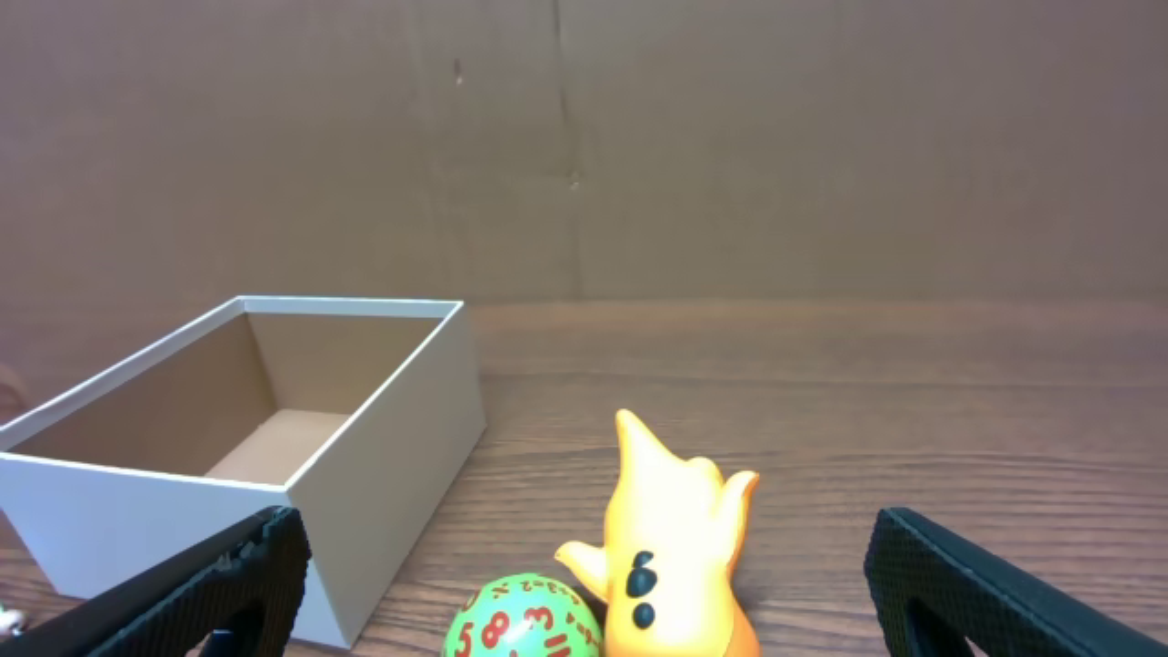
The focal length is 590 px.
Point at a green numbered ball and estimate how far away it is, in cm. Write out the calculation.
Location: (526, 619)
Edges: (457, 615), (590, 615)
Size in the image = 590 − 457 = 133 px
Physical size ≈ 5.2 cm
Depth = focal length × physical size / size in the image = 590 × 5.2 / 133 = 23.1 cm
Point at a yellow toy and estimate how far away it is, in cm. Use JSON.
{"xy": [674, 544], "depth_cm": 25.1}
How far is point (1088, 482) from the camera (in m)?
0.35
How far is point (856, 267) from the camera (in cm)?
58.6
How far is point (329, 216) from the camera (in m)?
0.64
